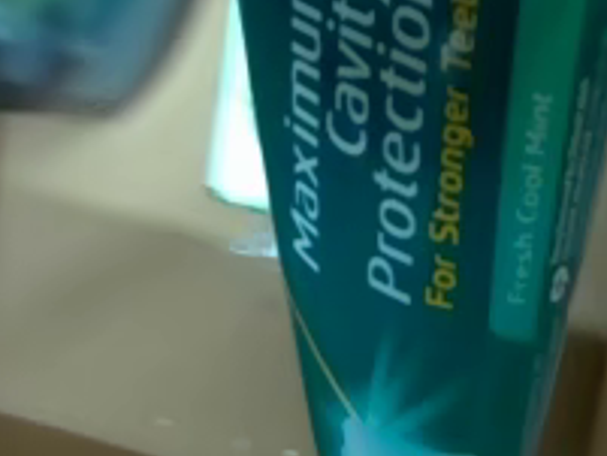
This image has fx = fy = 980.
Prompt: From this vantage point, how far off is the point at (291,385)? (in inches)
Response: 10.8

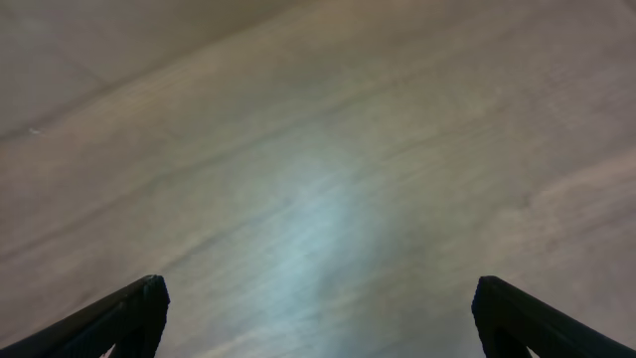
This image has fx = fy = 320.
Prompt: From this vantage point, how far off is the point at (283,147)? (in inches)
Response: 16.1

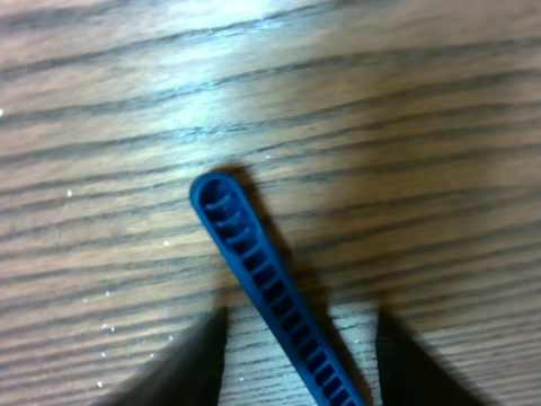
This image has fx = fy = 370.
Prompt: From this vantage point, how far off is the point at (486,250)? (in inches)
Response: 3.3

